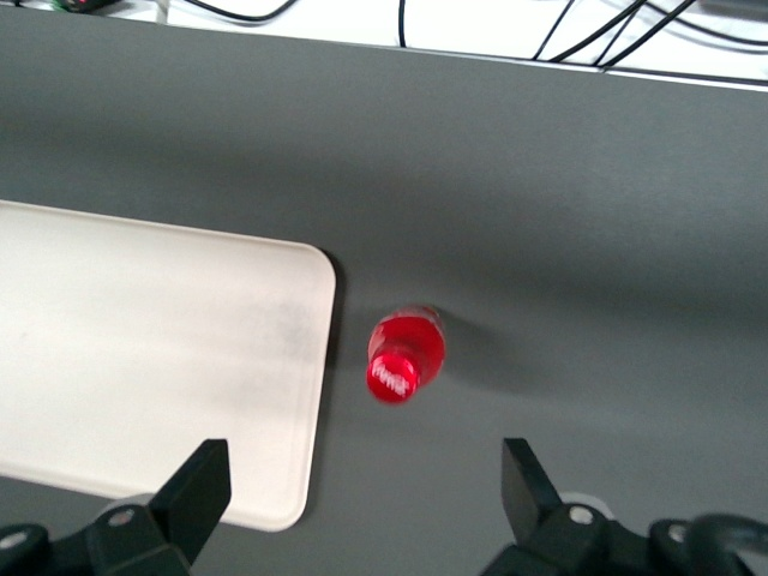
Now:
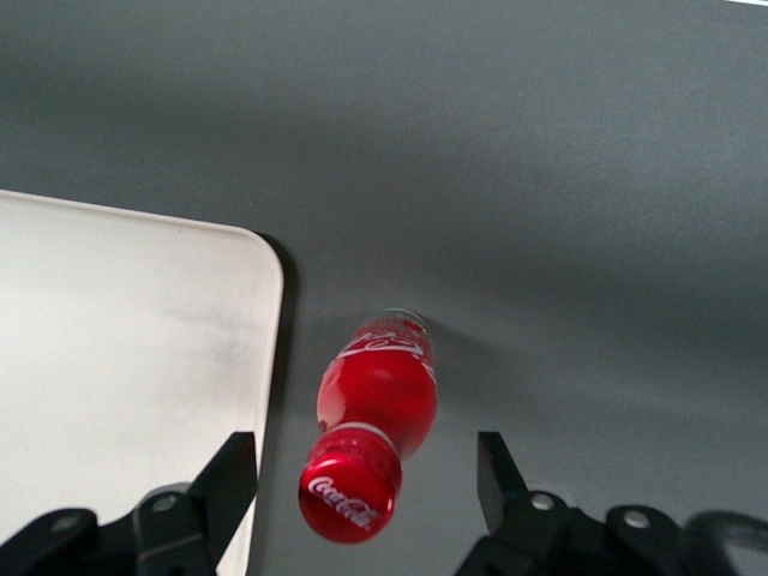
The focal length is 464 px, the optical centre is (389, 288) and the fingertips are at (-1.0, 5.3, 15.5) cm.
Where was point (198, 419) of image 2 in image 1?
[271, 386]
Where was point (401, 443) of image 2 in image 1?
[420, 361]
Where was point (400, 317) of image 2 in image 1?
[420, 305]
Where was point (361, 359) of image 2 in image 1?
[396, 321]
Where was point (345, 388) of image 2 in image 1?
[387, 333]
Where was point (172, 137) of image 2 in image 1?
[254, 181]
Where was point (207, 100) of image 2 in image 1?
[278, 154]
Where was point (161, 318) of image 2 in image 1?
[245, 311]
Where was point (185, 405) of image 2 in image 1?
[261, 375]
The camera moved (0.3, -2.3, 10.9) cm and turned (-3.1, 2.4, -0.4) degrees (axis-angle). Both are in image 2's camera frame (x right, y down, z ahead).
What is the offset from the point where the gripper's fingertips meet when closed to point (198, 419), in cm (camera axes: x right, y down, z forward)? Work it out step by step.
Match in image 1: (271, 386)
Lens distortion: small
Corrected for the turn = (271, 386) rotated by (3.1, -2.4, 0.4) degrees = (251, 360)
Shift in y = 360 - 419 = -59 px
Pixels from centre = 360 - 288 = 72 px
Depth = (focal length * move down - pixels from centre * move ahead) / shift = (464 * (-2.3) - 72 * 10.9) / (-59) = (-1067.2 - 784.8) / (-59) = -1852 / (-59) = 31.4 cm
Right of the camera ≈ -13.1 cm
Down from the camera ≈ 9.0 cm
Offset = (right, down, depth) - fingertips = (-13.1, 9.0, 31.4) - (-1.0, 5.3, 15.5) = (-12.1, 3.7, 15.9) cm
If I closed now, would that point be between the fingertips? no
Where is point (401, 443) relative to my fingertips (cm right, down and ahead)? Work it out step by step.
Match in image 1: (420, 361)
Lens distortion: small
Corrected for the turn = (420, 361) rotated by (3.1, -2.4, 0.4) degrees = (400, 335)
Shift in y = 335 - 443 = -108 px
Pixels from centre = 335 - 288 = 47 px
Depth = (focal length * move down - pixels from centre * move ahead) / shift = (464 * (-2.3) - 47 * 10.9) / (-108) = (-1067.2 - 512.3) / (-108) = -1579.5 / (-108) = 14.6 cm
Right of the camera = (x - centre x) * depth / focal length = (401 - 389) * 14.6 / 464 = 0.4 cm
Down from the camera = (y - centre y) * depth / focal length = (443 - 288) * 14.6 / 464 = 4.9 cm
Offset = (right, down, depth) - fingertips = (0.4, 4.9, 14.6) - (-1.0, 5.3, 15.5) = (1.4, -0.4, -0.9) cm
If I closed now, would that point be between the fingertips? yes
